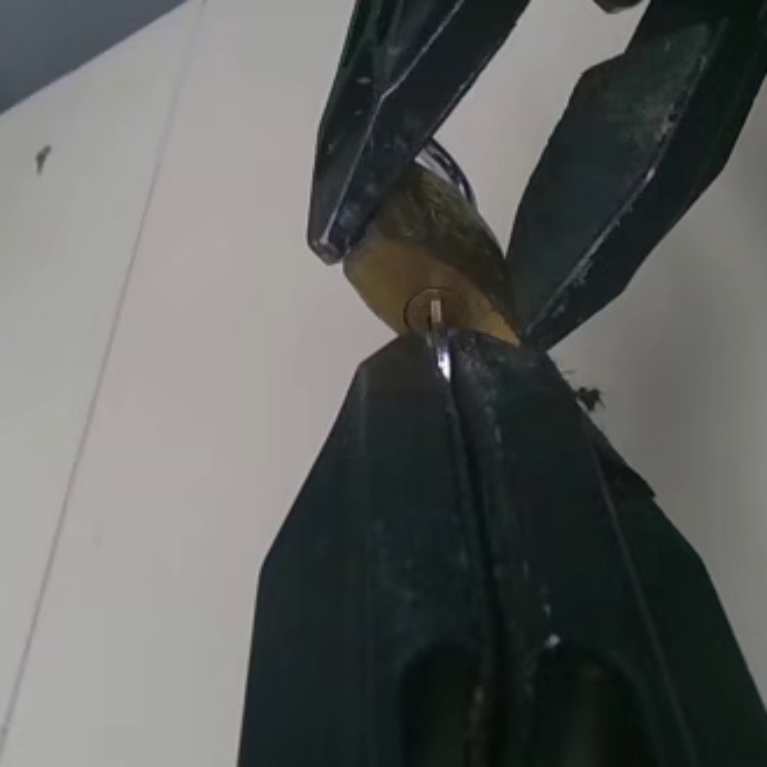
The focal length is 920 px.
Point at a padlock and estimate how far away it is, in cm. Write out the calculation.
Pixel: (423, 264)
Opposite edges: (362, 297), (491, 233)
Size in pixels = sqrt((491 - 362)**2 + (297 - 233)**2) = 144 px
Real size ~ 1.8 cm
Depth = focal length * real size / size in pixels = 920 * 1.8 / 144 = 11.5 cm
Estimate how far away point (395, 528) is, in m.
0.066
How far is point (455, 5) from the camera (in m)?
0.103
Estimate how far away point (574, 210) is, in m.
0.117
